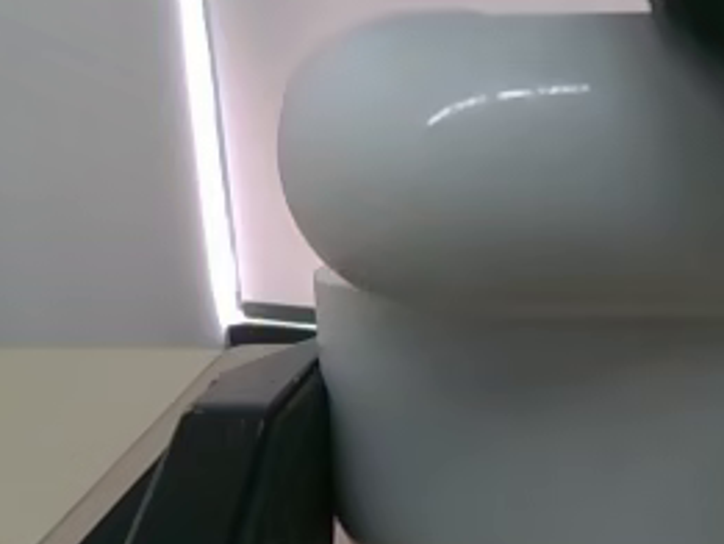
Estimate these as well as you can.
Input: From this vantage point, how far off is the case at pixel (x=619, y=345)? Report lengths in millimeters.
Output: approximately 80 mm
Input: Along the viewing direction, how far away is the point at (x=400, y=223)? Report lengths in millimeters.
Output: approximately 75 mm
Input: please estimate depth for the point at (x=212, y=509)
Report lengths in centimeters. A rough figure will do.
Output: approximately 7 cm
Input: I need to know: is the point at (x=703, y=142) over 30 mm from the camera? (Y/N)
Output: Y
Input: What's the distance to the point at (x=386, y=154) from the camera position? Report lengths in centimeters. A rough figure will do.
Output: approximately 7 cm
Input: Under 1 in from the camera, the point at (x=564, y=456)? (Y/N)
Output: N
